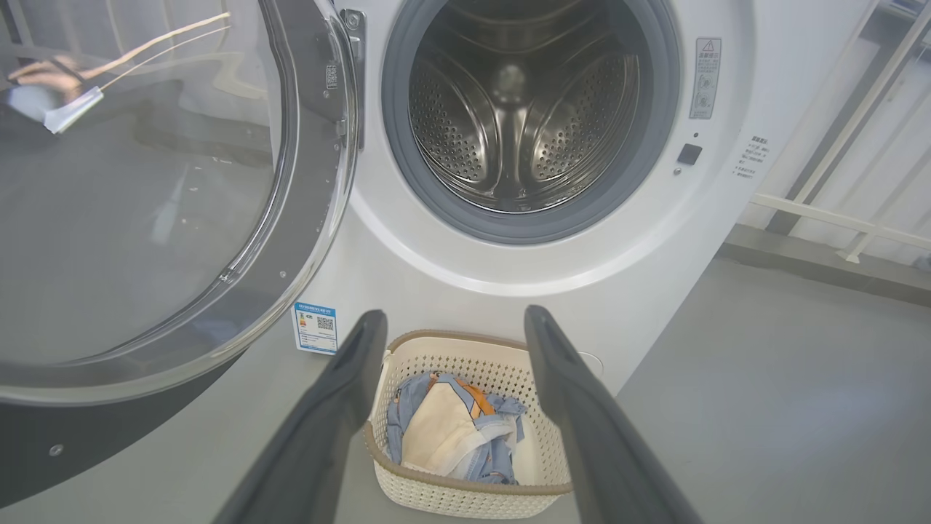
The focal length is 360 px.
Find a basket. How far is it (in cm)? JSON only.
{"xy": [489, 361], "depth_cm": 56.2}
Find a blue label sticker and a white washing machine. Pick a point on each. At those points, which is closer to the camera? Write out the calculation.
Blue label sticker: pixel (315, 319), depth ≈ 55.4 cm
White washing machine: pixel (505, 150), depth ≈ 46.4 cm
Depths: 46.4 < 55.4
Answer: white washing machine
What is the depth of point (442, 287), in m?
0.509
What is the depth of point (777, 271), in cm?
128.0
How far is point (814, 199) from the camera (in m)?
1.279
